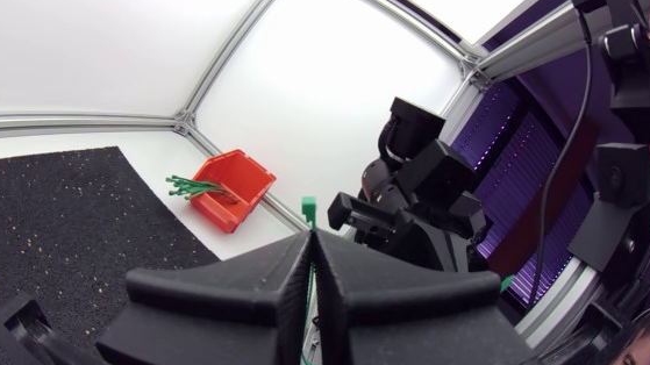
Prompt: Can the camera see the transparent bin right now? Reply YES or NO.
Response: NO.

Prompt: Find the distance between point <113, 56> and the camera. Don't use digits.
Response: Seventeen inches.

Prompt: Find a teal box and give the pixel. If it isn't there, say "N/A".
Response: N/A

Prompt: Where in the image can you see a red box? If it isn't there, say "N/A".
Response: <233, 186>

